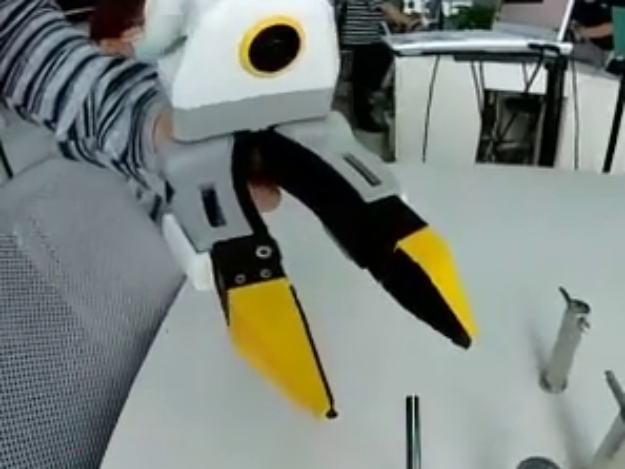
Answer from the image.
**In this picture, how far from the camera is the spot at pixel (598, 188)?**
I'd say 50.1 cm.

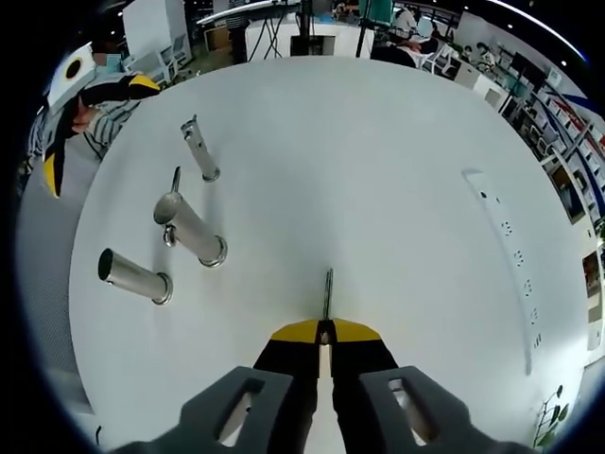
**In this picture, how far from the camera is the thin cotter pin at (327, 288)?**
I'd say 13.3 cm.

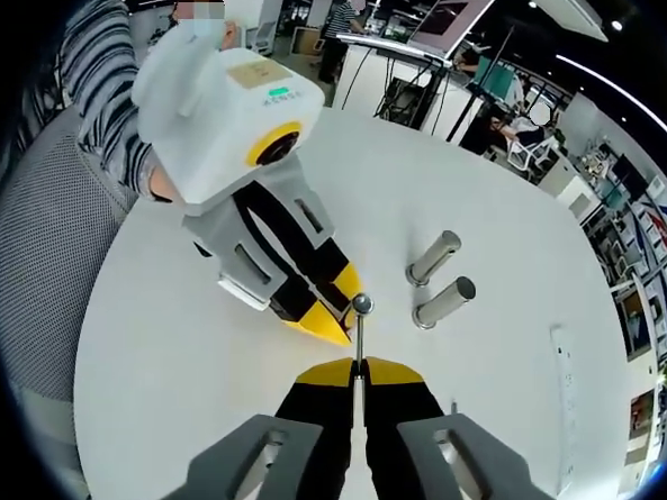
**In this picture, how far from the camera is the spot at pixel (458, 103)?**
I'd say 142.2 cm.

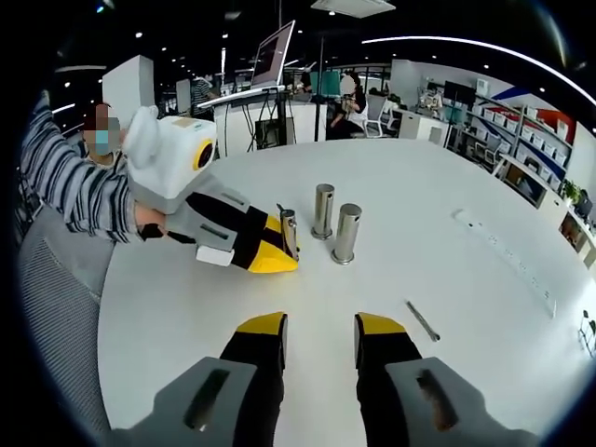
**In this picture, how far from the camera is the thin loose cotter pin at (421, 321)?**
I'd say 15.1 cm.

